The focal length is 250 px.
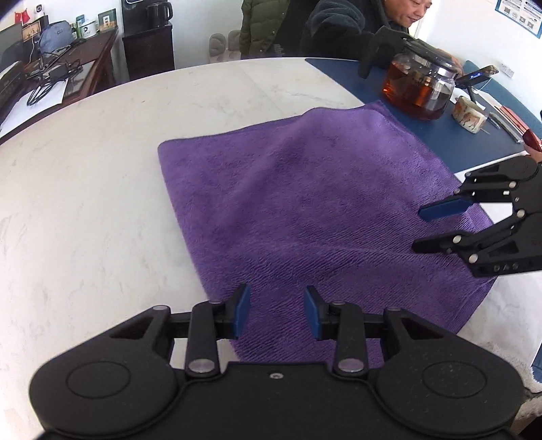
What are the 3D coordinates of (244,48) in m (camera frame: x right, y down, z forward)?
(-0.166, -0.951, 1.054)

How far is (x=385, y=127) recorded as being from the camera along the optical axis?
318 millimetres

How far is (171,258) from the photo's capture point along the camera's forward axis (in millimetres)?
179

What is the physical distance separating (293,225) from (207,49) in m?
1.868

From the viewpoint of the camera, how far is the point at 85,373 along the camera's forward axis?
0.144 ft

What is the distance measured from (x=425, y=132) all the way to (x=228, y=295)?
38.6 centimetres

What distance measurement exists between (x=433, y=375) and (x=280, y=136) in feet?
0.875

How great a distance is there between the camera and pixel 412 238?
21.4 cm

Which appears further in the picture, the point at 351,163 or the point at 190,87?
the point at 190,87

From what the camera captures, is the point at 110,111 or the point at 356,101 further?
the point at 356,101

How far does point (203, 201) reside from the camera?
20.8cm

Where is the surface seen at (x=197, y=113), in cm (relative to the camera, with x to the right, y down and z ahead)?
(-10.1, -15.0, 28.6)

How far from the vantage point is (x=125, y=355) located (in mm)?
56

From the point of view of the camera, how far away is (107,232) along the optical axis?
18.3cm

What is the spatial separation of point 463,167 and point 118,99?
0.560 meters

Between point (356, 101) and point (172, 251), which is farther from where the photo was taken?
point (356, 101)

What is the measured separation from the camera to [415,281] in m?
0.189

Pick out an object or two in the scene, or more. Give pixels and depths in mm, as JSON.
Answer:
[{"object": "white table", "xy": [85, 202], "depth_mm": 195}]
